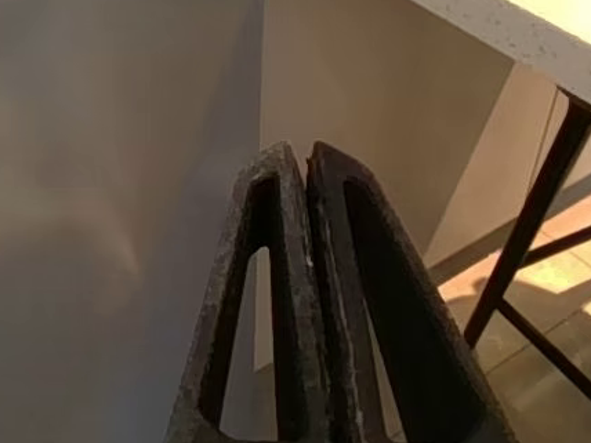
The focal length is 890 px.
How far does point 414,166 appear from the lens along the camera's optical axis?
1.270 m

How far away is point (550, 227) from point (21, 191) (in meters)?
1.220

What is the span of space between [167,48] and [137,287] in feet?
0.856

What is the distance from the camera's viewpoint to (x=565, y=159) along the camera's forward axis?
1201 mm

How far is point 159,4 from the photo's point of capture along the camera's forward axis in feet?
2.324

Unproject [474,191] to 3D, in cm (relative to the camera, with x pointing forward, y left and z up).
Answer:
(142.4, -27.8, 4.9)

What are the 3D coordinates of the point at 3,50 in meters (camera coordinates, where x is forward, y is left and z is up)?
(0.640, 0.216, 0.126)

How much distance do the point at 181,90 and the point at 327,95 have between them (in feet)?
1.010

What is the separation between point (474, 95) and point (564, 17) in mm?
650

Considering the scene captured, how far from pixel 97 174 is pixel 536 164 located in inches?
37.34

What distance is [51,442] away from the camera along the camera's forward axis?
0.941 m

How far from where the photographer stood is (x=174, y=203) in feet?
2.791

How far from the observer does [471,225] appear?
149.1 cm

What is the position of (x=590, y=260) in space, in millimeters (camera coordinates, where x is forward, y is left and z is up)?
(1650, -529, -69)

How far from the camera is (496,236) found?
1588 millimetres

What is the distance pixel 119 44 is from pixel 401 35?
1.503ft

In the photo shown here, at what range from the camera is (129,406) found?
0.994 metres

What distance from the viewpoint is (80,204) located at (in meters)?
0.773
